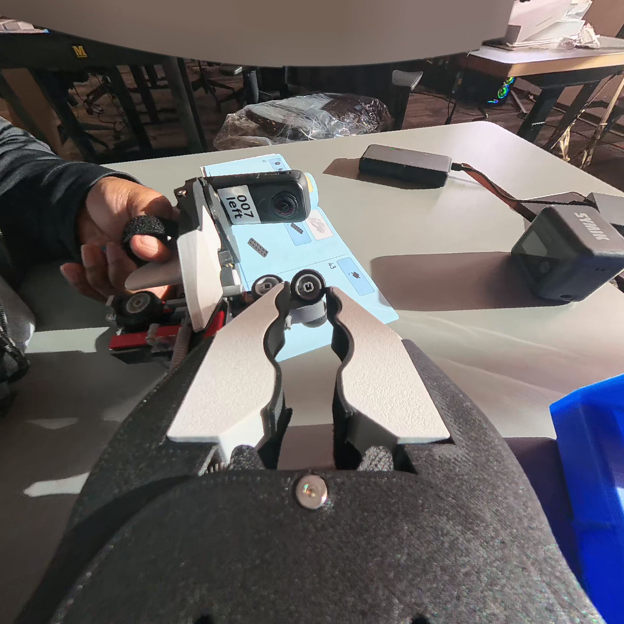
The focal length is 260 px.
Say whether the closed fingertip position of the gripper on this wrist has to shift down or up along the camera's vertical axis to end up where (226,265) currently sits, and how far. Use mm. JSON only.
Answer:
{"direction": "up", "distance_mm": 27}

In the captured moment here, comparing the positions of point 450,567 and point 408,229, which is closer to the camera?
point 450,567

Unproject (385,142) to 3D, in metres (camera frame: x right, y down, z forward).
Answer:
(0.134, -0.310, 0.477)

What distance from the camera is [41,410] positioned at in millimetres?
192

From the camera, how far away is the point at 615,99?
105.5 centimetres

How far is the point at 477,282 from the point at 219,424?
0.286 metres

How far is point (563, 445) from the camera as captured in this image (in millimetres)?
151

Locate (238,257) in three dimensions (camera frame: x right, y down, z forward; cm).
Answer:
(-6.8, -5.0, 24.1)

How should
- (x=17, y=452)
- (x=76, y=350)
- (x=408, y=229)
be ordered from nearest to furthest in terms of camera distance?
(x=17, y=452)
(x=76, y=350)
(x=408, y=229)

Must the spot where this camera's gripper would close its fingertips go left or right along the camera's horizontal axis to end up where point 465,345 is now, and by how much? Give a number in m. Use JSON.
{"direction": "right", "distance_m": 0.134}

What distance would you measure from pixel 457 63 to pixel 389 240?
1.046m

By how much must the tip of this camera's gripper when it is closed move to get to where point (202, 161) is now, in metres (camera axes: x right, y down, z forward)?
(-0.178, -0.232, 0.277)

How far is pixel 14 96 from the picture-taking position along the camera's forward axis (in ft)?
4.069

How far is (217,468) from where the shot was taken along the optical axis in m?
0.063

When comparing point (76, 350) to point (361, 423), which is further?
point (76, 350)

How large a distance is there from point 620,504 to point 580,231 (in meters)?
0.206

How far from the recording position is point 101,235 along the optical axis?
0.677ft

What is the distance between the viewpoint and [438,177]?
1.213 feet

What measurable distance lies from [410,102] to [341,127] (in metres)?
3.248

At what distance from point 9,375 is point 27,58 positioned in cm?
178.5

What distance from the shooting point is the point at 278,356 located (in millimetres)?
218

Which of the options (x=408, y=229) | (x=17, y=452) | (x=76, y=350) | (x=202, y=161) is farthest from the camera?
(x=202, y=161)

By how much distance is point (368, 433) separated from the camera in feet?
0.224

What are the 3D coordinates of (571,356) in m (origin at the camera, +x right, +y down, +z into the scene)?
(0.216, 0.037, 0.218)

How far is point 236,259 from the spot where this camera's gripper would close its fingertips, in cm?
11.5

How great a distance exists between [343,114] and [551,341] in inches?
36.44
